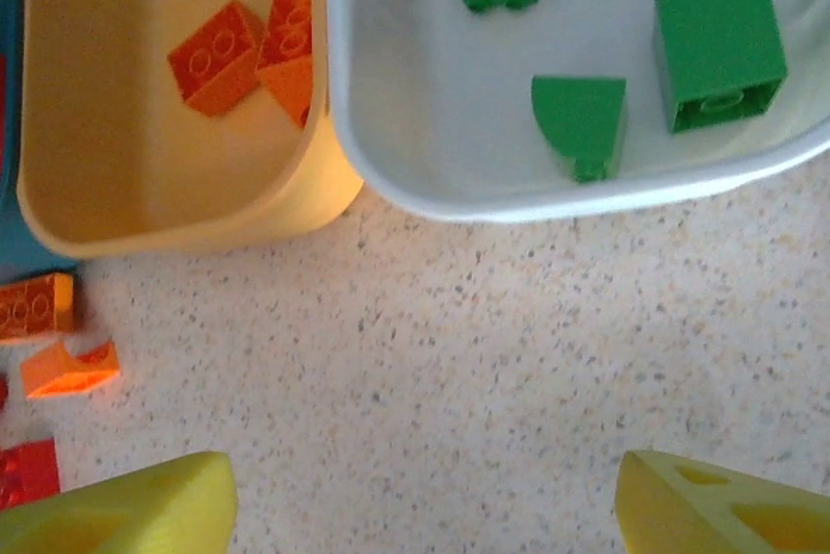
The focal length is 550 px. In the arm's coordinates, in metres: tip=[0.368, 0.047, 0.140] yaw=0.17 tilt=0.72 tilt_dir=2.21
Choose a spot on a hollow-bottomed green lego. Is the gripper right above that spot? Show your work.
Hollow-bottomed green lego: pixel (718, 44)
Going straight down, the gripper lands at: (547, 416)
Offset right in the image: about 0.065 m
Offset up in the image: about 0.118 m
Image right, in the arm's axes = (cos(yaw), sin(yaw)) = (cos(0.17), sin(0.17)) = (0.986, 0.169)
Image up, in the arm's axes = (-sin(yaw), cos(yaw)) = (-0.169, 0.986)
Move = offset right * image right + offset up * image up = 0.065 * (0.986, 0.169) + 0.118 * (-0.169, 0.986) = (0.044, 0.127) m
Goal = tip + move = (0.368, 0.047) + (0.044, 0.127) = (0.412, 0.174) m
Length of the move = sqrt(0.044^2 + 0.127^2) = 0.134 m
Lined up (within 0.02 m)? 0.134 >= 0.02, so no
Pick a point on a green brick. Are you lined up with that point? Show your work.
Green brick: pixel (580, 113)
Going straight down, the gripper lands at: (547, 416)
Offset right in the image: about 0.022 m
Offset up in the image: about 0.103 m
Image right, in the arm's axes = (cos(yaw), sin(yaw)) = (cos(0.17), sin(0.17)) = (0.986, 0.169)
Image up, in the arm's axes = (-sin(yaw), cos(yaw)) = (-0.169, 0.986)
Move = offset right * image right + offset up * image up = 0.022 * (0.986, 0.169) + 0.103 * (-0.169, 0.986) = (0.004, 0.105) m
Goal = tip + move = (0.368, 0.047) + (0.004, 0.105) = (0.372, 0.152) m
Length of the move = sqrt(0.004^2 + 0.105^2) = 0.105 m
Lined up (within 0.02 m)? 0.105 >= 0.02, so no
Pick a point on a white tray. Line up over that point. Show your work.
White tray: pixel (431, 78)
Going straight down, the gripper lands at: (547, 416)
Offset right in the image: about -0.041 m
Offset up in the image: about 0.142 m
Image right, in the arm's axes = (cos(yaw), sin(yaw)) = (cos(0.17), sin(0.17)) = (0.986, 0.169)
Image up, in the arm's axes = (-sin(yaw), cos(yaw)) = (-0.169, 0.986)
Move = offset right * image right + offset up * image up = -0.041 * (0.986, 0.169) + 0.142 * (-0.169, 0.986) = (-0.064, 0.133) m
Goal = tip + move = (0.368, 0.047) + (-0.064, 0.133) = (0.304, 0.180) m
Length of the move = sqrt((-0.064)^2 + 0.133^2) = 0.148 m
Lined up before the move (within 0.02 m)? 0.148 >= 0.02, so no
